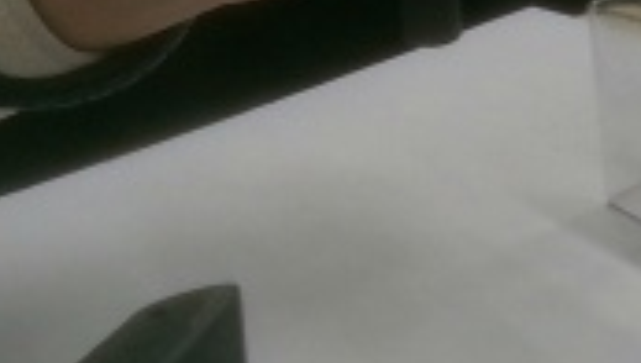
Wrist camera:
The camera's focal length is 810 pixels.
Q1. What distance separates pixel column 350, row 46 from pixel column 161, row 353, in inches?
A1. 44.2

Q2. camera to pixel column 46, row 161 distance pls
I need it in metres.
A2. 1.201

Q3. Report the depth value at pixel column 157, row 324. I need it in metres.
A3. 0.085

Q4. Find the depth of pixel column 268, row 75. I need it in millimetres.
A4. 1174

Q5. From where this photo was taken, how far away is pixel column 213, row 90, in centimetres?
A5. 116.9

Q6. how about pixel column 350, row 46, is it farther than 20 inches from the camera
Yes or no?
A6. Yes

